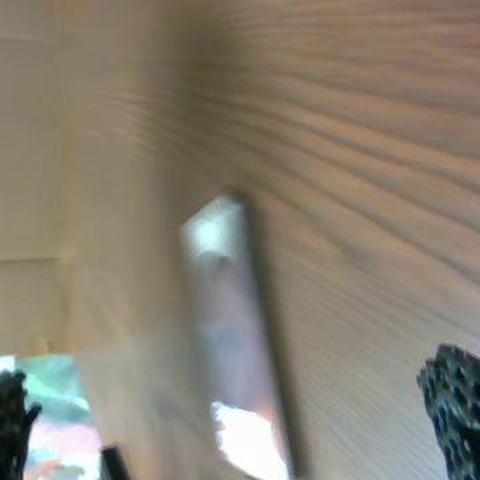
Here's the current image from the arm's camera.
What's the depth of the phone in this frame in cm? Just the number.
=> 24.5
Do we move right or left to line up with the phone?
=> right
To aim at the phone, must I shift up or down in what my camera sees?
=> down
